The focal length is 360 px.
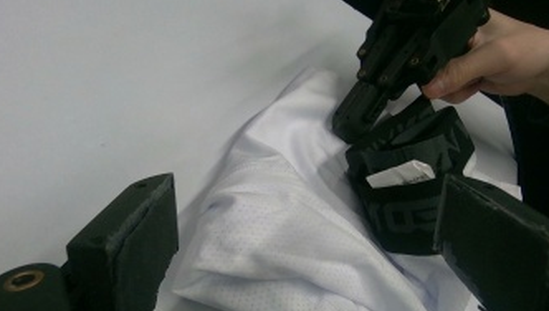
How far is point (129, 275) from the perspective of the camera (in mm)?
70

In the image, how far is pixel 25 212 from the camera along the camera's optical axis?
0.147 metres

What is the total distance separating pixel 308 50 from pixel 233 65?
0.090m

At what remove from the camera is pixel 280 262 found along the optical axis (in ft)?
0.472

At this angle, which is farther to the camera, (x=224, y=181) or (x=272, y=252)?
(x=224, y=181)

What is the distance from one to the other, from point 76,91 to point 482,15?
25.6 cm

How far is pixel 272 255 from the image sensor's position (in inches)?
5.66

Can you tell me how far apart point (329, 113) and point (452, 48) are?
93 mm

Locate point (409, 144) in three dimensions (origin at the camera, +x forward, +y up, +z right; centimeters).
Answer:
(21.5, 0.6, 8.1)

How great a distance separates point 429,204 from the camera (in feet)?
0.633

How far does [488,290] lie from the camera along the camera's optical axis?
7.7 cm

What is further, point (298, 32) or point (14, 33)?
point (298, 32)

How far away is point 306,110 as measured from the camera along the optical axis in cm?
27.1

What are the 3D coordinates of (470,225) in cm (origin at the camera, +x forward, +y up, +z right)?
(8.4, -1.7, 4.7)

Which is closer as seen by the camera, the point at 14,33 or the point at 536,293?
the point at 536,293

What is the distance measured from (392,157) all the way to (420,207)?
0.034 meters

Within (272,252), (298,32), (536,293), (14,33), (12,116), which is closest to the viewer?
(536,293)

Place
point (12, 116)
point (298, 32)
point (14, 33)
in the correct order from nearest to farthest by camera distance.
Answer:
1. point (12, 116)
2. point (14, 33)
3. point (298, 32)

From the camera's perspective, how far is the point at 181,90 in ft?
0.767

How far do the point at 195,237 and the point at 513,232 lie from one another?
4.61 inches

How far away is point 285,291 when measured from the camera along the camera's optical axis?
145 mm

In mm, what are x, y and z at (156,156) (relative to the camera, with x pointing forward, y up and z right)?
(191, -1, -63)
